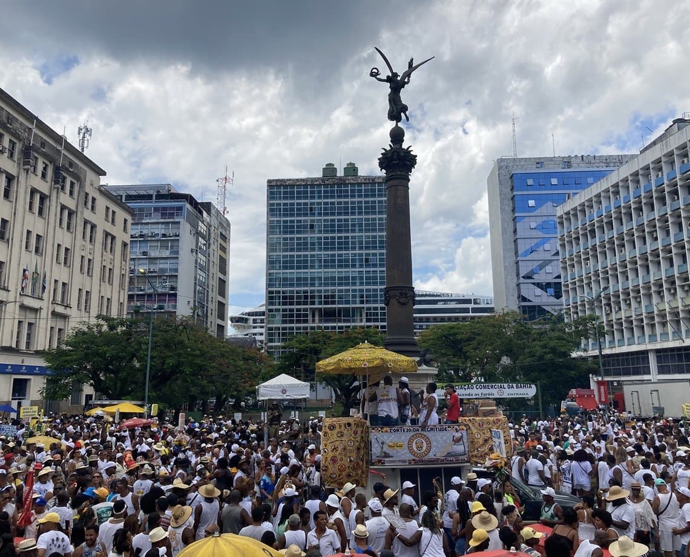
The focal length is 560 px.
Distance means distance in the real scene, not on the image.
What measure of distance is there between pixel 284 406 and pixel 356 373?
43.6 metres

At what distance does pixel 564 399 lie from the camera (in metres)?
48.8

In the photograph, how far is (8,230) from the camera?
4234 cm

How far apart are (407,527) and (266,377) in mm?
49340

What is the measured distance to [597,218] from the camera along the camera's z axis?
61.7 meters

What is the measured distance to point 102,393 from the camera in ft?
130

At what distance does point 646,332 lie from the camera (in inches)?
2111

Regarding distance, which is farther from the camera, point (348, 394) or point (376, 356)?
point (348, 394)

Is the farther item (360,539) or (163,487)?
(163,487)

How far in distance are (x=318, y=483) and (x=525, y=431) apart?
13632 millimetres

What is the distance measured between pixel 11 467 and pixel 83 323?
36.4 metres

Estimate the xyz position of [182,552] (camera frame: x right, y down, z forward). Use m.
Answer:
(-1.36, 2.29, 4.71)

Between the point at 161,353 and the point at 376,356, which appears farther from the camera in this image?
the point at 161,353

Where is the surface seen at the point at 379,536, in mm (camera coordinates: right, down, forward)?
(496, 3676, 8008)

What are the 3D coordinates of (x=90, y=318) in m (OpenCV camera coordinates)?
(-24.00, 3.74, 53.03)

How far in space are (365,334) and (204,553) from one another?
5507 centimetres

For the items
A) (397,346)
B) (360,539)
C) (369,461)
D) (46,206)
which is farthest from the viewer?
(46,206)

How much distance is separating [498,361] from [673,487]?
3994 centimetres

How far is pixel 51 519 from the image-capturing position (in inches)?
290

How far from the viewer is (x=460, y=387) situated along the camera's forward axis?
27891 mm

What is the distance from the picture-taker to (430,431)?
13648mm

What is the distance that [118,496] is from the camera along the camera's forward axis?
31.5 ft

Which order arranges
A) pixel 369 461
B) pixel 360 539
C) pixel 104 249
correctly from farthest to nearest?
pixel 104 249 → pixel 369 461 → pixel 360 539
